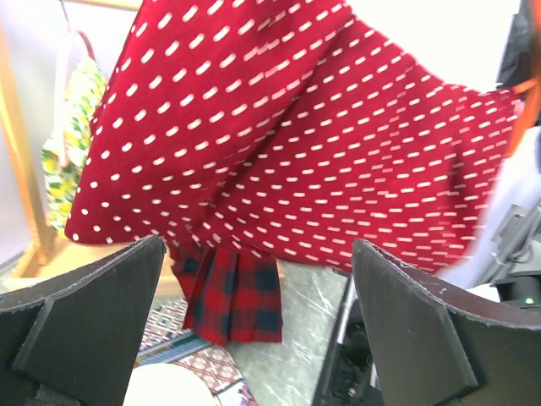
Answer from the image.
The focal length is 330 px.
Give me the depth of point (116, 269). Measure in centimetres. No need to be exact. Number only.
10

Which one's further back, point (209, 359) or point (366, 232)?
point (209, 359)

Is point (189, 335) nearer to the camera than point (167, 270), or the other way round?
point (189, 335)

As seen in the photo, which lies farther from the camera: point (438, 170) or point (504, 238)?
point (504, 238)

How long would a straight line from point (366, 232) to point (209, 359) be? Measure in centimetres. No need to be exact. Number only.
51

